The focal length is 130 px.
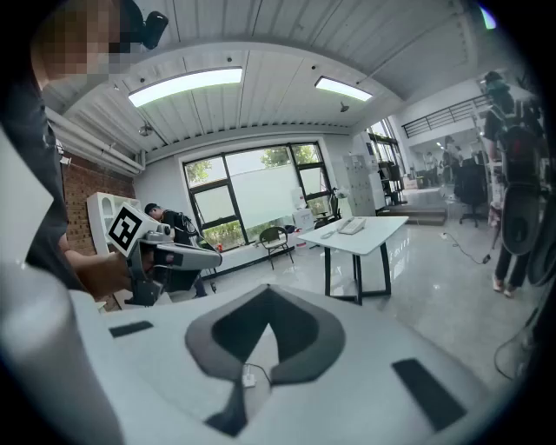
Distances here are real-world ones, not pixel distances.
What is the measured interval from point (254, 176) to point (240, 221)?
1.101 metres

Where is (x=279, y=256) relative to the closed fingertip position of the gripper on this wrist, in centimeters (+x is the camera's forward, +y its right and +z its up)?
(274.9, 13.2, -70.8)

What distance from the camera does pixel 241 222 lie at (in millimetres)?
2933

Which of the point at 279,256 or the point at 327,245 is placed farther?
the point at 279,256

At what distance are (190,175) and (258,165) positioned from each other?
5.274 feet

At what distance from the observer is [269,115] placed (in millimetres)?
2253

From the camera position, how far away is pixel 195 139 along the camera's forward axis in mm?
2198

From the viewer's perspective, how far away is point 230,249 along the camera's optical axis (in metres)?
2.918

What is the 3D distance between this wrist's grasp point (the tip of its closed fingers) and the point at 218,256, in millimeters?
129

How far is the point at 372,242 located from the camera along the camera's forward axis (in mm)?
649

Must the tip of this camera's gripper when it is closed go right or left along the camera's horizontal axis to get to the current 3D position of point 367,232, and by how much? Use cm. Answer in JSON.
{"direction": "right", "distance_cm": 66.4}

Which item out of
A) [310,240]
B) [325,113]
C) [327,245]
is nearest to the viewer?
[327,245]

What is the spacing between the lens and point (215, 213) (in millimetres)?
2823

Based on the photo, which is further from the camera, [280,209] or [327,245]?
[280,209]

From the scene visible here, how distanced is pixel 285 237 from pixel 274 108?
258.7 centimetres

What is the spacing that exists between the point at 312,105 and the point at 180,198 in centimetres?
330.7

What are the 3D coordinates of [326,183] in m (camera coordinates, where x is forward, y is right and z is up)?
(3.560, 1.516, 1.118)

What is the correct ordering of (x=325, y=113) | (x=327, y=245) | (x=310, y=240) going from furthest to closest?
(x=325, y=113)
(x=310, y=240)
(x=327, y=245)

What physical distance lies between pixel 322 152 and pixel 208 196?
3254 mm

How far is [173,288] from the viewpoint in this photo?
0.186 metres

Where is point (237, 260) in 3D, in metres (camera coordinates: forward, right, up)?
(2.717, -0.775, -0.813)

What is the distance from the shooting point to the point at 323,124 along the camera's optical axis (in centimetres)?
304.6

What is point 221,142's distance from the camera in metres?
2.451

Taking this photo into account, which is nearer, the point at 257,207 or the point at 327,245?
the point at 327,245

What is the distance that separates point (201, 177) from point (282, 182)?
1950mm

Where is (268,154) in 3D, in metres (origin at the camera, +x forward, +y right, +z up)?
(3.105, -0.142, 1.729)

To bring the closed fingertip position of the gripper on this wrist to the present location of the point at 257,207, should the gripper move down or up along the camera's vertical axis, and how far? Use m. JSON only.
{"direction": "up", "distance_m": 0.412}
